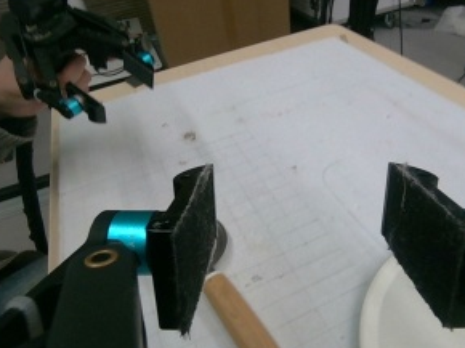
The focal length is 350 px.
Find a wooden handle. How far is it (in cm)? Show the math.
Position in the image: (254, 340)
Opposite edges: (231, 334), (256, 317)
Size in the image = √((256 − 231)² + (334 − 317)²) = 30 px
Physical size ≈ 2.1 cm
Distance = focal length × physical size / size in the image = 350 × 2.1 / 30 = 24.5 cm
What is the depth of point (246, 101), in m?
0.52
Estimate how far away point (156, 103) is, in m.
0.55
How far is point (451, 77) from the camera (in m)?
1.80
